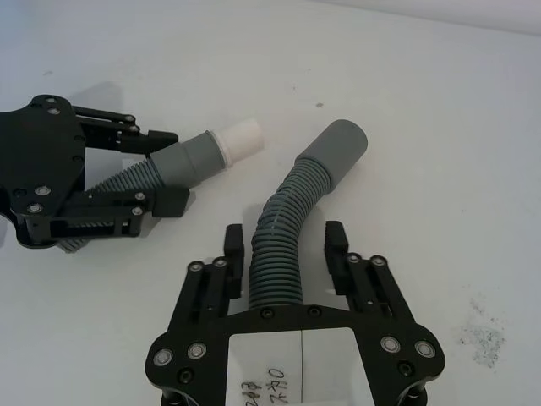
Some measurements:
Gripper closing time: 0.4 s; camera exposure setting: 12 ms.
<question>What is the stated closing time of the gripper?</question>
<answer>0.4 s.</answer>
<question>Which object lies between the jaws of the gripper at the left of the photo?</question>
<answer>A ribbed hose with a pale end.</answer>
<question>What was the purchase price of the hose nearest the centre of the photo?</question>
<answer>The photo cannot tell.</answer>
<question>Depth comparison between the table at (478, 339) and the point at (352, 150): which is farther?</question>
<answer>the point at (352, 150)</answer>
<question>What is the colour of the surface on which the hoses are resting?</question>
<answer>The surface is white.</answer>
